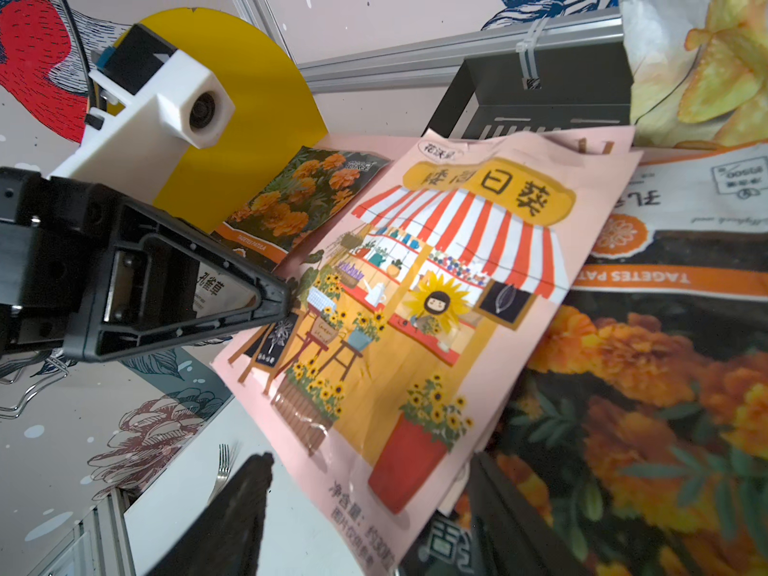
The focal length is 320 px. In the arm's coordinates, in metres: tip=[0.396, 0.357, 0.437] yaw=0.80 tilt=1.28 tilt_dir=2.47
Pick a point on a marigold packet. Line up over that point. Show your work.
Marigold packet: pixel (675, 399)
Spot straight below the gripper: (378, 482)
Offset right in the picture ~ 0.089 m
Offset up in the picture ~ 0.012 m
Picture right, in the arm's axes = (cos(yaw), sin(yaw)) = (cos(0.80), sin(0.80)) = (0.697, 0.717)
Picture up, in the arm's axes = (-sin(yaw), cos(yaw)) = (-0.717, 0.697)
Move = offset right * picture right + offset up * picture up = 0.089 * (0.697, 0.717) + 0.012 * (-0.717, 0.697) = (0.053, 0.072) m
New position = tip + move = (0.396, 0.357) + (0.053, 0.072) = (0.449, 0.429) m
Length of the move = sqrt(0.053**2 + 0.072**2) = 0.089 m
Lined up to begin with (within 0.02 m)? 0.089 >= 0.02, so no
